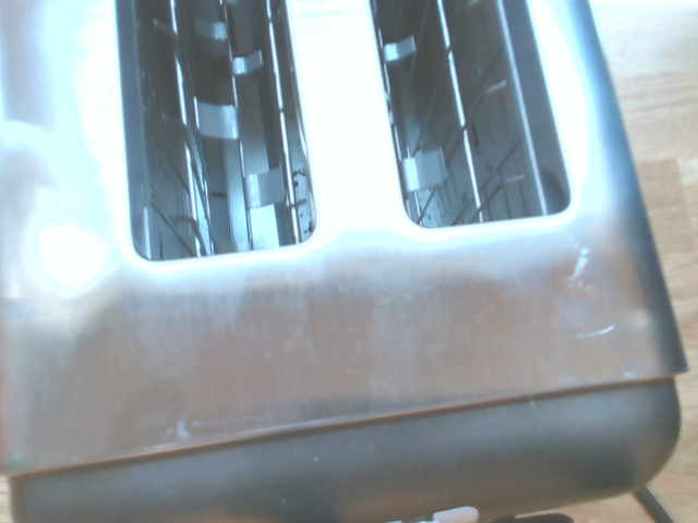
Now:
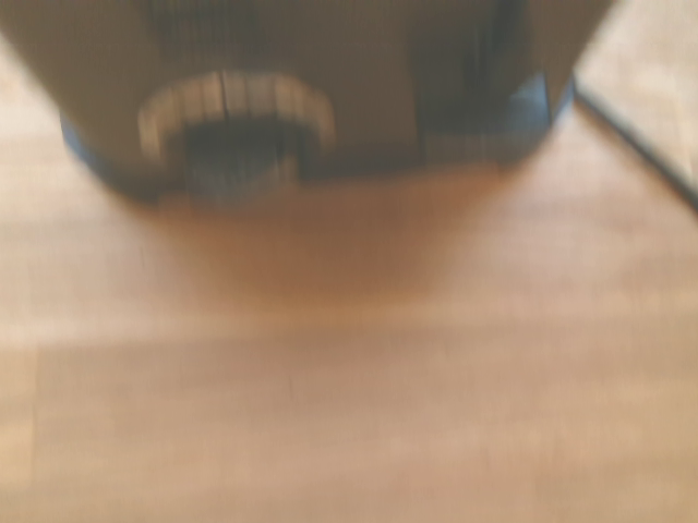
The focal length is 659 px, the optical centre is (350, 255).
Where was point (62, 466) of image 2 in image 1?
out of view
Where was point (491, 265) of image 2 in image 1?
out of view
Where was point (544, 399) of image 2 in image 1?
out of view
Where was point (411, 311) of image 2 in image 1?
out of view
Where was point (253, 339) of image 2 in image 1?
out of view
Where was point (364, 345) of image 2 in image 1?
out of view
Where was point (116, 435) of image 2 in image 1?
out of view
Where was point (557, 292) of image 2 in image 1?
out of view
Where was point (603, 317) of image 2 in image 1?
out of view
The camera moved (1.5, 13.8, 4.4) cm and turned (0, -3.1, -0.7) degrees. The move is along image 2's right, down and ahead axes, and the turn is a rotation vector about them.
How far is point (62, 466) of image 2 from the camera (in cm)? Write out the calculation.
In image 1: out of view, so can't triangulate
Depth: about 21.8 cm
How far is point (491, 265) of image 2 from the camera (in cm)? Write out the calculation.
In image 1: out of view, so can't triangulate
Depth: about 25.4 cm
